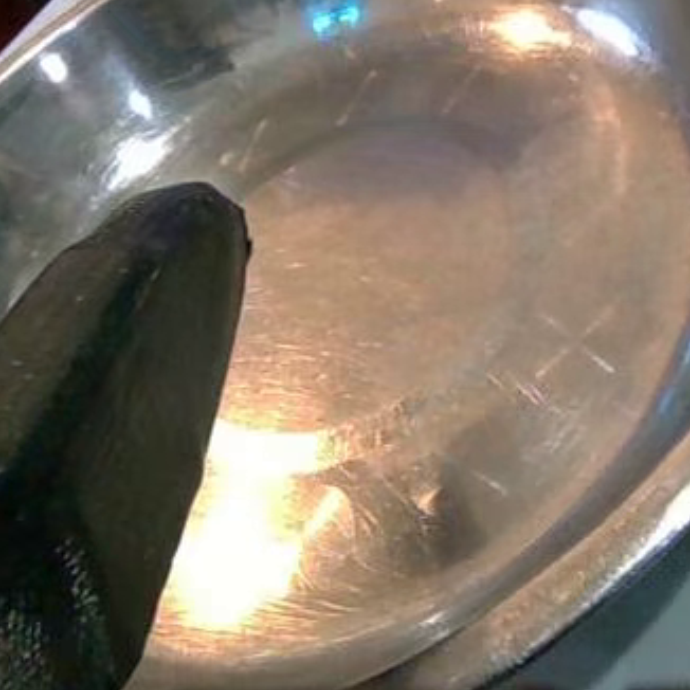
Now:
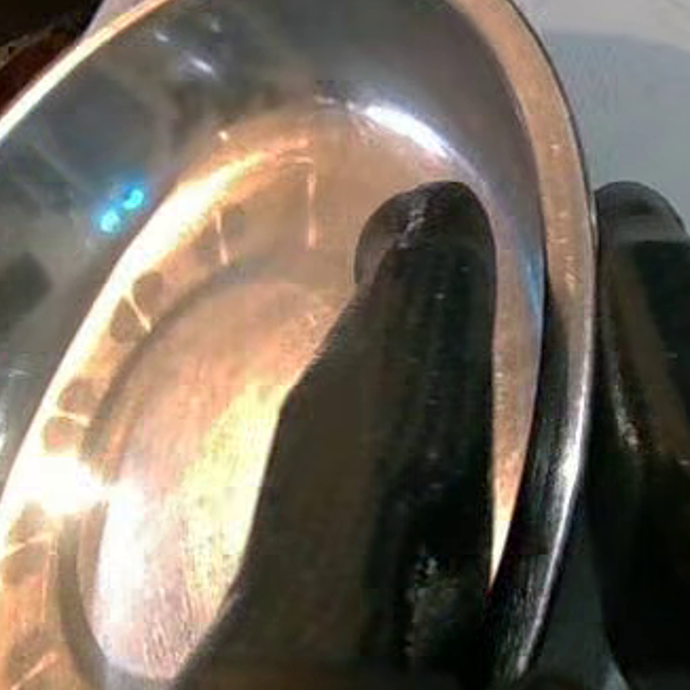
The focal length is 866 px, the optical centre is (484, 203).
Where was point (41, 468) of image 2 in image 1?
out of view
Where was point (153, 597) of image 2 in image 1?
hidden
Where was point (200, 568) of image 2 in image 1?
hidden
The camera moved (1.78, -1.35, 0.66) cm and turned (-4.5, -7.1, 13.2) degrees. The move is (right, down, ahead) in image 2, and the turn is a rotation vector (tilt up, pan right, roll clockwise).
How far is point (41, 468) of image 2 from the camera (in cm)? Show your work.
In image 1: out of view, so can't triangulate
Depth ≈ 17.1 cm
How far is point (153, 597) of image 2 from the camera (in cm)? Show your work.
In image 1: hidden, so can't triangulate
Depth ≈ 14.0 cm
